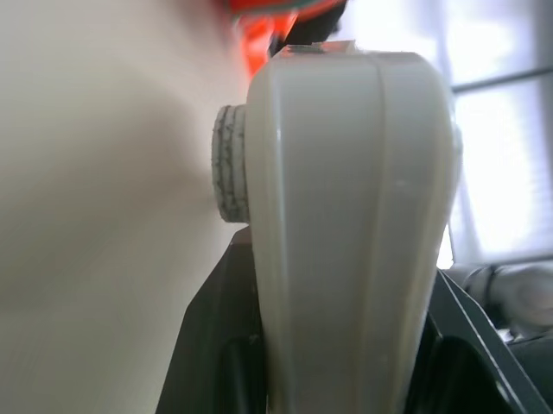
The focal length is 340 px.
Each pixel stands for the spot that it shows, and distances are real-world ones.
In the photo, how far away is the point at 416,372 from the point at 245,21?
0.293m

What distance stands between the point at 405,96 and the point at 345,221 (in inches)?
0.93

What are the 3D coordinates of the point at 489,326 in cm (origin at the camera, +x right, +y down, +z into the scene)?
(4.0, 2.2, 6.3)

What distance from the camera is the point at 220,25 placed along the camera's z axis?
24.0cm

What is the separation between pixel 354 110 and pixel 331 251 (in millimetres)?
24

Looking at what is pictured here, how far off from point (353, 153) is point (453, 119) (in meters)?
0.019

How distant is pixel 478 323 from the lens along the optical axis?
0.207 ft

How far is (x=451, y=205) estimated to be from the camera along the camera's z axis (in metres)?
0.061

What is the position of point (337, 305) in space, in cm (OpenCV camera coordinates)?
(1.0, 1.6, 5.6)

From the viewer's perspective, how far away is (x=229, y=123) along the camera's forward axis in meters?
0.064

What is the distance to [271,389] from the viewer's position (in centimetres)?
6.1

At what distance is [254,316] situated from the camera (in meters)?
0.059

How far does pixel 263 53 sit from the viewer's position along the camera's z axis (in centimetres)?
32.6

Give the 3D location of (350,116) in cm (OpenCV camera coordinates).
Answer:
(1.2, -1.5, 5.6)

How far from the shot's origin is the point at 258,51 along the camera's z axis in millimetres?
321

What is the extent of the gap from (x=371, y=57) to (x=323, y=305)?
0.147ft

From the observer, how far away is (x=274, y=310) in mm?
57
